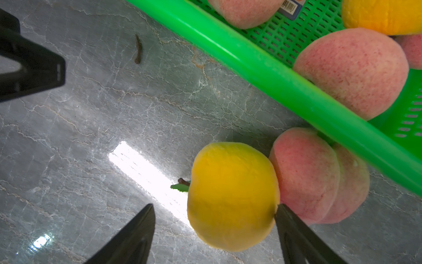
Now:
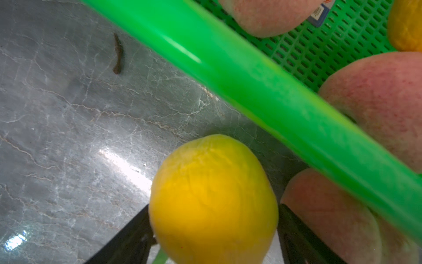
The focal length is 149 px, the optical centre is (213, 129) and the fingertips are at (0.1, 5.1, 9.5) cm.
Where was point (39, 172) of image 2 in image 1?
[81, 138]
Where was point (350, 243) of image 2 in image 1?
[316, 167]
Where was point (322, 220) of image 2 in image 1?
[296, 157]
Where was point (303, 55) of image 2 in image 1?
[282, 42]
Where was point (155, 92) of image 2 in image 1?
[165, 77]
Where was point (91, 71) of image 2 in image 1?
[119, 62]
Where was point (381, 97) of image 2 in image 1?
[325, 60]
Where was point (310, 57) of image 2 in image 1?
[288, 43]
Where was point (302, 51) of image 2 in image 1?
[281, 39]
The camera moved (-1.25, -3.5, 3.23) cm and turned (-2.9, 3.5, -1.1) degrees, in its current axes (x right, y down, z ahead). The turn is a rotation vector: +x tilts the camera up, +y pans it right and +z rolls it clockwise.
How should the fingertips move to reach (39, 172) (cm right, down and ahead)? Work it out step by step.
Match in image 1: (81, 138)
Lens distortion: small
Corrected for the turn = (81, 138) rotated by (2.9, -3.5, 1.1) degrees = (64, 128)
Disparity in y = 128 − 172 = -44 px
Pixels from centre = 128 − 129 = -1 px
Depth = (focal length × move down − pixels from centre × move ahead) / disparity = (149 × (-3.5) − (-1) × 3.23) / (-44) = (-521.5 − (-3.23)) / (-44) = -518.27 / (-44) = 11.8 cm
Right of the camera ≈ -13.8 cm
Down from the camera ≈ 3.2 cm
From the fingertips = (right, down, depth) − fingertips = (-13.8, 3.2, 11.8) − (0.1, 5.1, 9.5) = (-13.9, -1.9, 2.3) cm
Would closing now pinch that exact spot? no
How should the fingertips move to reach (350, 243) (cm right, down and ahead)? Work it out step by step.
Match in image 1: (316, 167)
Lens distortion: small
Corrected for the turn = (316, 167) rotated by (2.9, -3.5, 1.1) degrees = (301, 160)
Disparity in y = 160 − 243 = -83 px
Pixels from centre = 160 − 129 = 31 px
Depth = (focal length × move down − pixels from centre × move ahead) / disparity = (149 × (-3.5) − 31 × 3.23) / (-83) = (-521.5 − 100.13) / (-83) = -621.63 / (-83) = 7.5 cm
Right of the camera ≈ 6.9 cm
Down from the camera ≈ 5.4 cm
From the fingertips = (right, down, depth) − fingertips = (6.9, 5.4, 7.5) − (0.1, 5.1, 9.5) = (6.8, 0.3, -2.0) cm
Would closing now pinch that exact spot? no
